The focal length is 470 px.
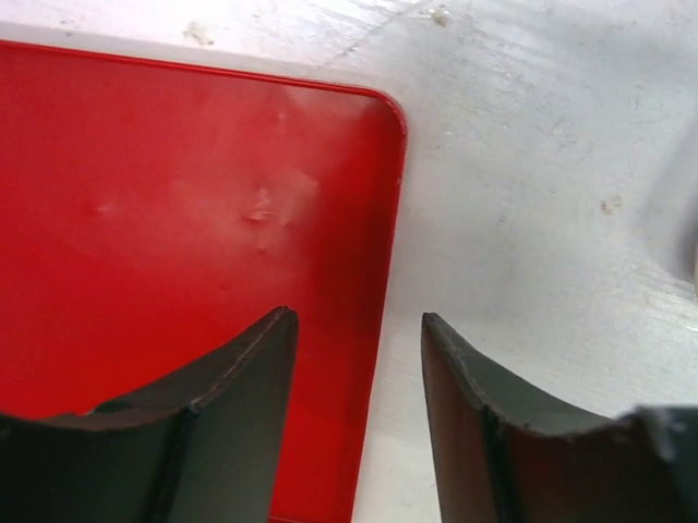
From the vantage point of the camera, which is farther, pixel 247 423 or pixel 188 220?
pixel 188 220

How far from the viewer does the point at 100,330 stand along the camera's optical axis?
19.5 centimetres

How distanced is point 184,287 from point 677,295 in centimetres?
17.5

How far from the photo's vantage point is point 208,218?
0.548 ft

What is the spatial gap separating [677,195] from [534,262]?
4.7cm

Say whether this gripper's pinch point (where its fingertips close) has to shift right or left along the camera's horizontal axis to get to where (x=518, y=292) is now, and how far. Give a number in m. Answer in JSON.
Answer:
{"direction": "right", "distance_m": 0.057}

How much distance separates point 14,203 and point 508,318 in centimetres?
18.4

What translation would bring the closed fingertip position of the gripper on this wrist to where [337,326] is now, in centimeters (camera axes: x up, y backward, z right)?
(-0.5, -2.8, -0.7)

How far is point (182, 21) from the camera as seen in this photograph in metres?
0.143

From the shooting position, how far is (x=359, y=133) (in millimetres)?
147

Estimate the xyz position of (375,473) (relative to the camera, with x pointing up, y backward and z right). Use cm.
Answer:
(-9.4, -20.7, 1.2)

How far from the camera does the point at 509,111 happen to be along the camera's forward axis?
138 millimetres

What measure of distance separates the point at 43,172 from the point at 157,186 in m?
0.042

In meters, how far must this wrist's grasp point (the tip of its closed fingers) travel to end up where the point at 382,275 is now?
0.024

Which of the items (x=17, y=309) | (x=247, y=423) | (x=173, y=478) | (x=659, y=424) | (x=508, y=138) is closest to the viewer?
(x=659, y=424)

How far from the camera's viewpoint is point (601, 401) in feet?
0.571

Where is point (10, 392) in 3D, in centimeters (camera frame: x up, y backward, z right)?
(-5.9, -21.8, -15.3)

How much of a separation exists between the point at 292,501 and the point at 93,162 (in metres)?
0.168

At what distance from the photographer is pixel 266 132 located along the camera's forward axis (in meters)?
0.152

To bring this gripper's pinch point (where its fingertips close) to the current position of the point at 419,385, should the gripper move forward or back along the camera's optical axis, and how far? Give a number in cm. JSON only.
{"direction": "forward", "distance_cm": 3.5}

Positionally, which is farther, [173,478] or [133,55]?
[133,55]

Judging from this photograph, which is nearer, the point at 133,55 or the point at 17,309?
the point at 133,55

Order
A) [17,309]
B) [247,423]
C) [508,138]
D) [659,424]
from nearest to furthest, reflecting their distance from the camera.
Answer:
[659,424] < [247,423] < [508,138] < [17,309]

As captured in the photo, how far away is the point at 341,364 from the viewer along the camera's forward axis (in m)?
0.184

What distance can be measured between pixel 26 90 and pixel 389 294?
138mm

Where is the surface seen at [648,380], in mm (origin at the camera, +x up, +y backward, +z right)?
(-44, -168, 111)

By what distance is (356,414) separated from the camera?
0.193m
